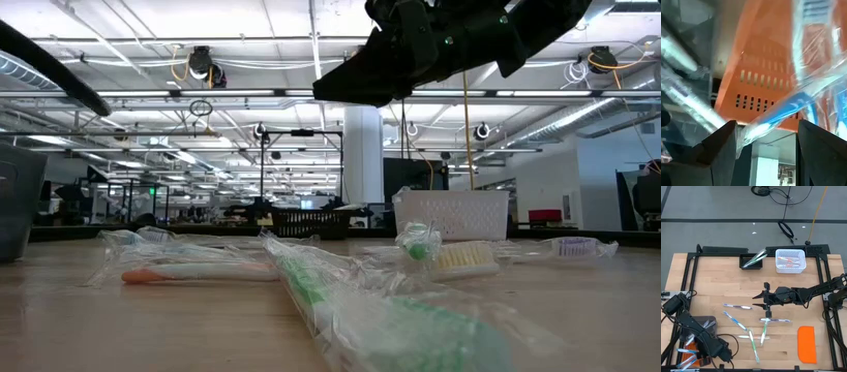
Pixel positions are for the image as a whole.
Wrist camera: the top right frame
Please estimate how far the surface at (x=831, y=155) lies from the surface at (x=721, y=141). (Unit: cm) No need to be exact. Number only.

5

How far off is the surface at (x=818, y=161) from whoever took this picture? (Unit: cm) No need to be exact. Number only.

8

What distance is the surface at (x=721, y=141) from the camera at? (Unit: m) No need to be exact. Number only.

0.07

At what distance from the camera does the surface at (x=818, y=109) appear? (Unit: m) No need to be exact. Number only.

0.13

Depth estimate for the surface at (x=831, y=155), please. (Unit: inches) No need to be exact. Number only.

3

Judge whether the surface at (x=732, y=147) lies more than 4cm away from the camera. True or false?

True

